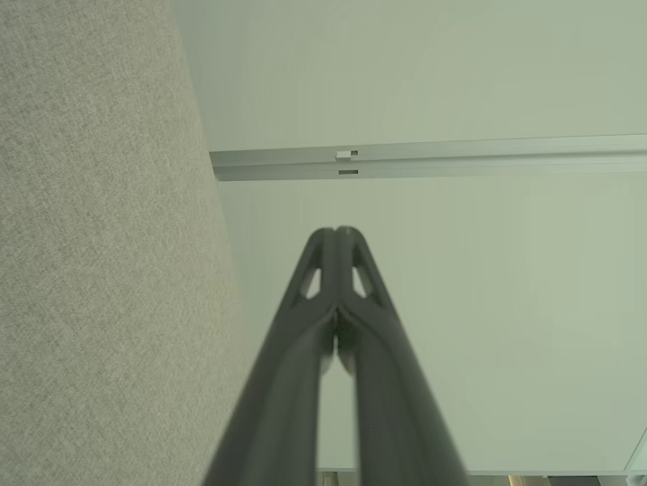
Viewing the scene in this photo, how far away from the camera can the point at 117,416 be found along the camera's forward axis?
0.830 feet

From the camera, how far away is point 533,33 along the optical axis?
2.055ft

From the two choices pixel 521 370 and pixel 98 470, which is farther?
pixel 521 370

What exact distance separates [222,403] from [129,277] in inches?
8.30

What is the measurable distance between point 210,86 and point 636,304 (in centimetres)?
95.5

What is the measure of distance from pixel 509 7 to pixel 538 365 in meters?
0.802

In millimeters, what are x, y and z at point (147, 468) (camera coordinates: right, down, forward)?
(-113, 145, 288)

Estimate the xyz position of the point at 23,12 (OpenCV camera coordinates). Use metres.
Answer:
(-0.130, -0.100, 0.181)

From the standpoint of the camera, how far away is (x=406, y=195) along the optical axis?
812 mm

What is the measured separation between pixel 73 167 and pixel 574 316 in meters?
1.016

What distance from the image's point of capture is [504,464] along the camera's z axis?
4.238 feet

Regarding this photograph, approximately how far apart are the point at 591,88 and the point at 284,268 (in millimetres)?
631

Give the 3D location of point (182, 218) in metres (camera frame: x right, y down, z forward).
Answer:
(-0.110, -0.020, 0.345)

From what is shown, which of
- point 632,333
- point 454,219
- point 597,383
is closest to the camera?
point 454,219

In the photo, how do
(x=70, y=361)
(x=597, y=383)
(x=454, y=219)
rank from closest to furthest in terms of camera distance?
(x=70, y=361)
(x=454, y=219)
(x=597, y=383)

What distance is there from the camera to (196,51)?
2.201ft

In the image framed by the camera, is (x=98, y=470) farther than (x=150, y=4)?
No

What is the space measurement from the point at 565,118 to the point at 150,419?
2.366 feet

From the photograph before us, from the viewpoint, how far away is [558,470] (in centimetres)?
126.4

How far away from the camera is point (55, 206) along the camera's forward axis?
0.204 metres

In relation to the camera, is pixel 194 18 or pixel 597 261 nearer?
pixel 194 18

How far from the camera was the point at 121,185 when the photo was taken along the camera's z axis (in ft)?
0.844

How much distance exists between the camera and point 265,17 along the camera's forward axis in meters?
0.637
